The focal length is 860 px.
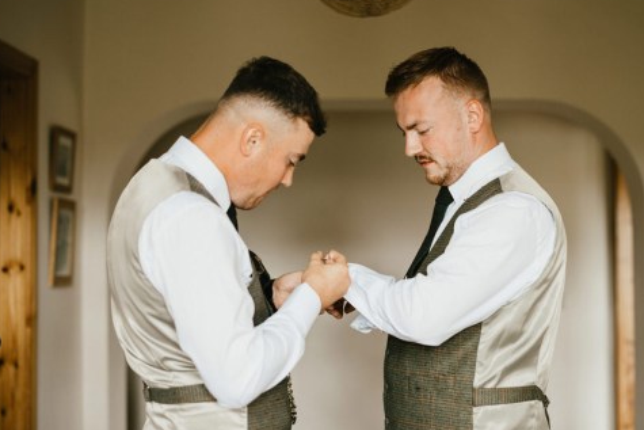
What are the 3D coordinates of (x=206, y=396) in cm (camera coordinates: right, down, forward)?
(-20, 31, 145)

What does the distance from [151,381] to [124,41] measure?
2664mm

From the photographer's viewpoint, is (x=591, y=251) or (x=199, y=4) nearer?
(x=199, y=4)

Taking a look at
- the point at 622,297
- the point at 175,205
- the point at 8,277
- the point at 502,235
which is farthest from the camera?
the point at 622,297

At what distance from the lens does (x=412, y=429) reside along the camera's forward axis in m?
1.78

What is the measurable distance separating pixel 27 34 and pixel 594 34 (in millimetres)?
2372

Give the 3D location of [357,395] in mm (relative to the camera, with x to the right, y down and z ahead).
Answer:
(197, 1008, 4766)

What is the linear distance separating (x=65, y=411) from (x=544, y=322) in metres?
2.44

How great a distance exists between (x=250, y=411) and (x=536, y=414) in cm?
64

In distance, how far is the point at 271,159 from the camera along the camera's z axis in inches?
63.4

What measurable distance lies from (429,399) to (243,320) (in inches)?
22.5

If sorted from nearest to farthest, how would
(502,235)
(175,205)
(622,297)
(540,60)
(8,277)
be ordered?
(175,205) → (502,235) → (8,277) → (540,60) → (622,297)

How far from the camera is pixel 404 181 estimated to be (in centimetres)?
479

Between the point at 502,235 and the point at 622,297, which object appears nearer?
the point at 502,235

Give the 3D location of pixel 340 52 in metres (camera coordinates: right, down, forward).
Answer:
(0.08, -0.72, 3.81)

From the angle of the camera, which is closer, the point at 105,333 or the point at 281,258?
the point at 105,333

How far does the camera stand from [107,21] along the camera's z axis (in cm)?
387

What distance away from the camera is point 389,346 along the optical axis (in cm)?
191

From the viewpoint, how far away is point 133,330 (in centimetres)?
150

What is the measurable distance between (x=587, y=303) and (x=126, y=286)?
12.3 feet

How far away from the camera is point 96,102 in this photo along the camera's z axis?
12.6 ft

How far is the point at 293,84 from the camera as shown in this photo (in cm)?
159

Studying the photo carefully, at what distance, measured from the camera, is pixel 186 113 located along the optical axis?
12.9 ft
